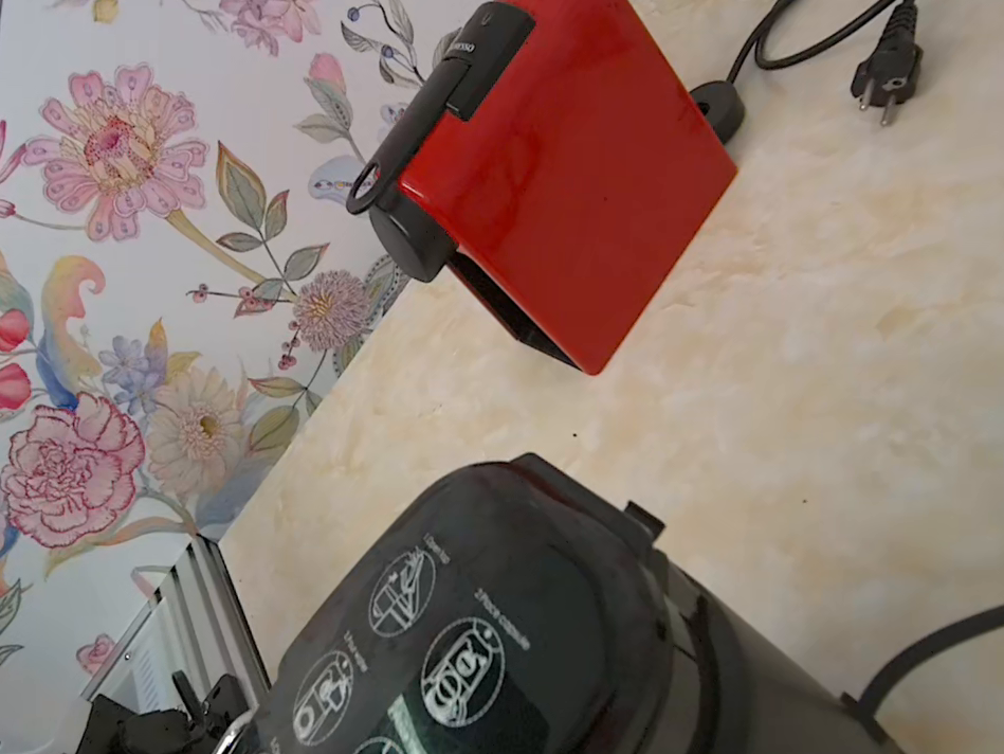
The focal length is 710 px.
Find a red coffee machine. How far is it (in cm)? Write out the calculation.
Location: (547, 165)
Edge pixels: (435, 68), (688, 246)
Size in pixels = √((688 - 435)² + (246 - 68)²) = 309 px
Actual size ≈ 21.3 cm
Depth = focal length × actual size / size in pixels = 710 × 21.3 / 309 = 48.9 cm
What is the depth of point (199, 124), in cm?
69.0
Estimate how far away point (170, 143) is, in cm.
68.5
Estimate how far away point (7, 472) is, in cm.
71.2
